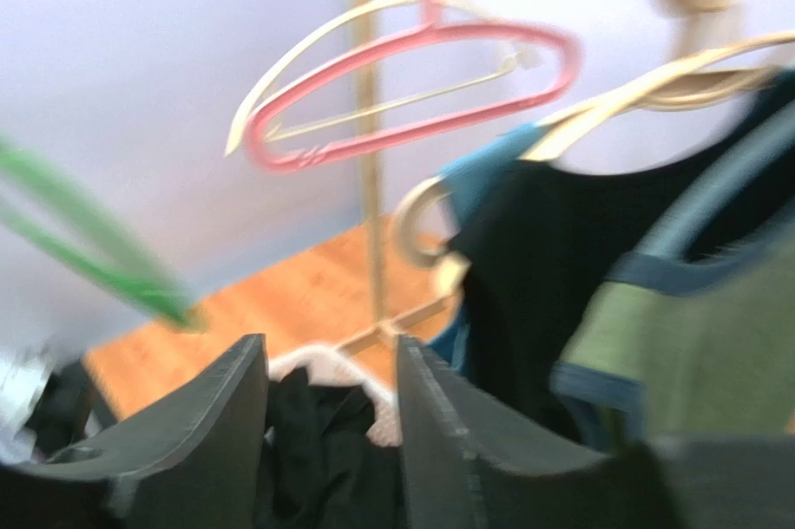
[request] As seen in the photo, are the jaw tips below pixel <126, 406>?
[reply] No.
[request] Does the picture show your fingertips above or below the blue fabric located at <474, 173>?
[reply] Below.
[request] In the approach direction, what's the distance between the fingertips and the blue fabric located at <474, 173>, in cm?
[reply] Around 20.4 centimetres.
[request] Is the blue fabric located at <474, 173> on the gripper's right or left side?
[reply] Right.
